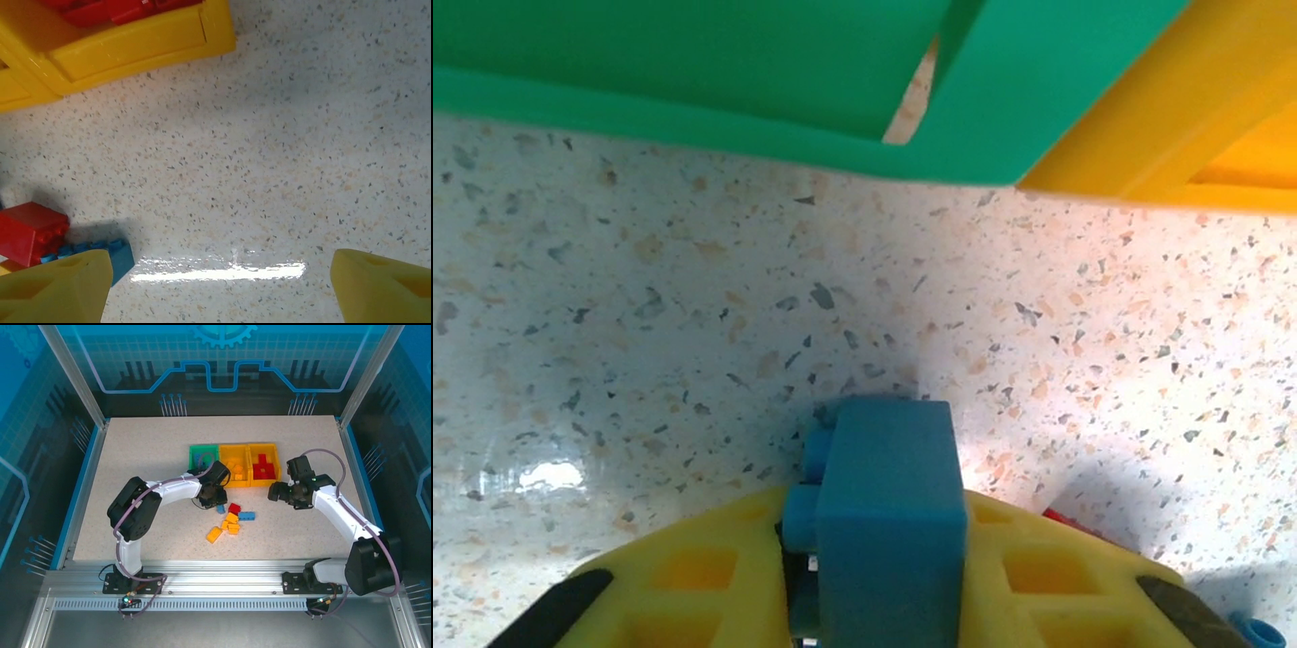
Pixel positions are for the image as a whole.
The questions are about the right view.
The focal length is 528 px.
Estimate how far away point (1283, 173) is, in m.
0.062
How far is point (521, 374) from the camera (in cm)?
7.9
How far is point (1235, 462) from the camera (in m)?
0.132
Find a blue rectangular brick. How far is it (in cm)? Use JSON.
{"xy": [886, 527], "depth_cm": 6.6}
